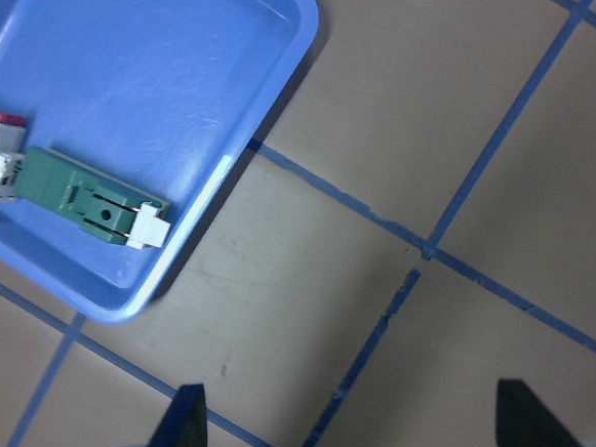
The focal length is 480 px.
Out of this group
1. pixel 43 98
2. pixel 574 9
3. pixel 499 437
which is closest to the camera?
pixel 499 437

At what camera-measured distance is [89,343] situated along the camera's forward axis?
1.466 feet

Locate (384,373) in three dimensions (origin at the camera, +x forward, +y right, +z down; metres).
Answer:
(0.431, 0.078, 0.137)

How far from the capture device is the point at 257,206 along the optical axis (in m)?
0.42

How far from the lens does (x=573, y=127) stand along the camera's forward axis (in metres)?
0.40

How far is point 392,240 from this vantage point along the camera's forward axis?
16.50 inches

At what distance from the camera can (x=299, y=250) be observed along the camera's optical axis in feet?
1.40

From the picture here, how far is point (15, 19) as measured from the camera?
1.386ft

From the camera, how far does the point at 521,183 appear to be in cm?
40.7

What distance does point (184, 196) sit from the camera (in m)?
0.43

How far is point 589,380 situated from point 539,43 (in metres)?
0.30

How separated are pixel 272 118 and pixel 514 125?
20.8cm

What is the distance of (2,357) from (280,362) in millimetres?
263

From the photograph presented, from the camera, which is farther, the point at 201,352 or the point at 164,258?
the point at 201,352

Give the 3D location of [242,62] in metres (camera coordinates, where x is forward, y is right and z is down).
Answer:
(0.412, -0.048, -0.140)

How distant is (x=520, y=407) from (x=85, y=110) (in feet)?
1.37

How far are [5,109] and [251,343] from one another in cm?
30.5

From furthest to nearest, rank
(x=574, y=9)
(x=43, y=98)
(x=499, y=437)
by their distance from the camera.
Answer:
(x=43, y=98) > (x=574, y=9) > (x=499, y=437)

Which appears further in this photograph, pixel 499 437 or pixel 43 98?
pixel 43 98

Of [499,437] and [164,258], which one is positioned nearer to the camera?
[499,437]

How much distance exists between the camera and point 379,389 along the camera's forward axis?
0.43 m

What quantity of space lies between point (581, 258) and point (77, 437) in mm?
491

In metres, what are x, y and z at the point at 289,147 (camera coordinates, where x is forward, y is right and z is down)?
(0.418, -0.007, -0.067)
